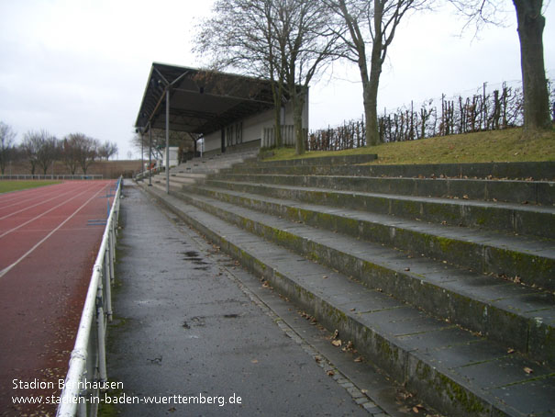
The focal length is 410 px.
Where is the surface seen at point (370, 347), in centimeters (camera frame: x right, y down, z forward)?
(77, 116, 341)

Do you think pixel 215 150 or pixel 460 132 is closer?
pixel 460 132

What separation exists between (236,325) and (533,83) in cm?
704

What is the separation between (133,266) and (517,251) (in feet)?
19.2

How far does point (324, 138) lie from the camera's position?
18609mm

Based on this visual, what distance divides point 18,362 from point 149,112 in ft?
112

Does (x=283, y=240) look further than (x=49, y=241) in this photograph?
No

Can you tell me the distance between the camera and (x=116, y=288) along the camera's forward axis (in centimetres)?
579

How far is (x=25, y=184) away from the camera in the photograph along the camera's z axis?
45906mm

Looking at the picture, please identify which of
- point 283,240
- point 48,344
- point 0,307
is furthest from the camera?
point 283,240

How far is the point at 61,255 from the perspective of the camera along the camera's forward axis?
8.51m

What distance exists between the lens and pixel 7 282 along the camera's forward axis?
6.35 meters

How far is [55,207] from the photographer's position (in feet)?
66.5

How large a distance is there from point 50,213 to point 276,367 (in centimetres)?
1677

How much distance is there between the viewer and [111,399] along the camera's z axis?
2.99m

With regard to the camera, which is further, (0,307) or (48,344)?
(0,307)

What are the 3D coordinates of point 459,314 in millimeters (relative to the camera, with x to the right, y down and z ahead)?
(1472, 859, 3312)

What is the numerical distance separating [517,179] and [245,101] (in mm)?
25621

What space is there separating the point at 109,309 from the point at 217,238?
4.49 m

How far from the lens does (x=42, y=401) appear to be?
3012 mm

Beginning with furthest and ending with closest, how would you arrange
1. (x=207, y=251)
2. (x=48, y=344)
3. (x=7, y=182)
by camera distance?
(x=7, y=182) → (x=207, y=251) → (x=48, y=344)

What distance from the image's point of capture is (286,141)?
2202 cm

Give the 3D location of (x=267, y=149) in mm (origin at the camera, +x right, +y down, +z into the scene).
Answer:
(-538, -3153, 21781)
